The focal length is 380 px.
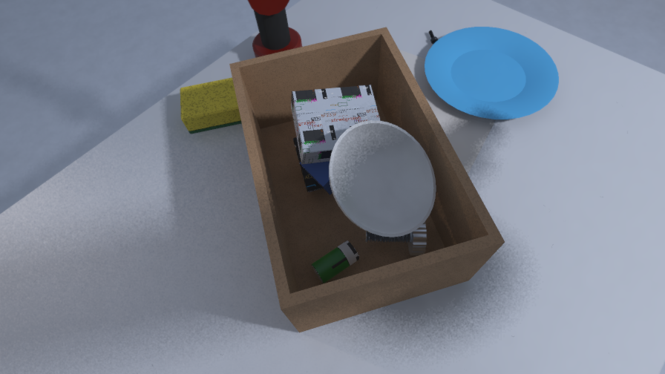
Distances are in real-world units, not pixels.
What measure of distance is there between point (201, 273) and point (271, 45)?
1.161 ft

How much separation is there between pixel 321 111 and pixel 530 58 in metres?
0.382

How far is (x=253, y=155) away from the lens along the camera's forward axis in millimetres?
387

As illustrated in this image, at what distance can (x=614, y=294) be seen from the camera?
1.372ft

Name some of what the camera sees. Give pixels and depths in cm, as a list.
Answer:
- battery [335, 261]: 42.2 cm
- bowl [382, 179]: 40.4 cm
- box [329, 117]: 40.8 cm
- plate [491, 73]: 58.3 cm

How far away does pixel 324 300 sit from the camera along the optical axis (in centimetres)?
32.6

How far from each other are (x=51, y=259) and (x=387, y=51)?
49.2cm

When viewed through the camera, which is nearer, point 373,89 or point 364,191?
point 364,191

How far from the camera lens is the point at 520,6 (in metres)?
1.642

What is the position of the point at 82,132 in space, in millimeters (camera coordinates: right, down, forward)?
(-935, -204, 1415)

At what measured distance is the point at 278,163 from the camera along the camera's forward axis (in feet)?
1.710

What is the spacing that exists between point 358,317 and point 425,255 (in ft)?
0.453

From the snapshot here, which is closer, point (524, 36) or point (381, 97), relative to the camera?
point (381, 97)

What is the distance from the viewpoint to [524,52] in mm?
592

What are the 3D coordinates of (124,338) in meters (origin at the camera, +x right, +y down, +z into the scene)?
(-0.232, 0.169, 0.422)

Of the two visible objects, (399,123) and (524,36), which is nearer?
(399,123)

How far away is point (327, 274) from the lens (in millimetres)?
419

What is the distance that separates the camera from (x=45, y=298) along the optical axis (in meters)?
0.449
